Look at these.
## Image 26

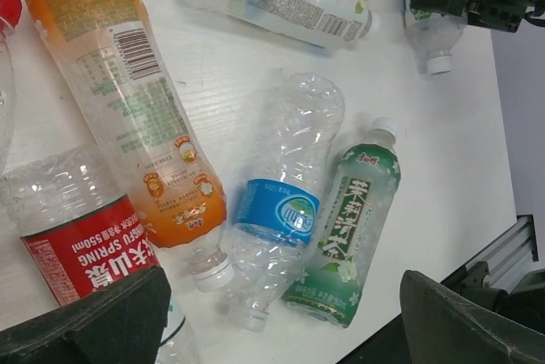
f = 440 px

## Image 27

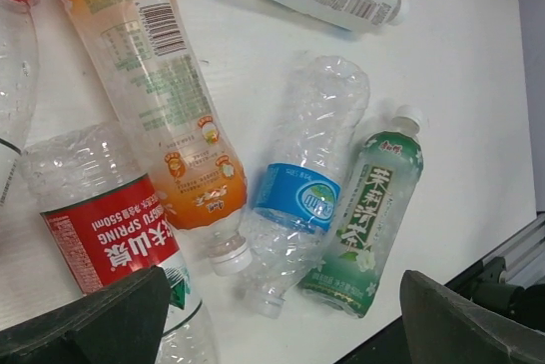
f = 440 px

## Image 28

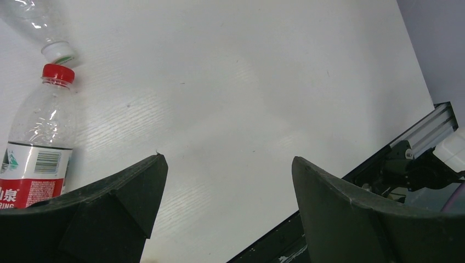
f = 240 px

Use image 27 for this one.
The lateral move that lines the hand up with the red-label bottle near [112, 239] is 10.0 centimetres left.
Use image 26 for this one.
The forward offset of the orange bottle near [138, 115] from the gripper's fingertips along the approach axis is 13.8 centimetres.
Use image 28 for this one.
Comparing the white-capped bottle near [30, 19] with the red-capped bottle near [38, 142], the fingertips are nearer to the red-capped bottle.
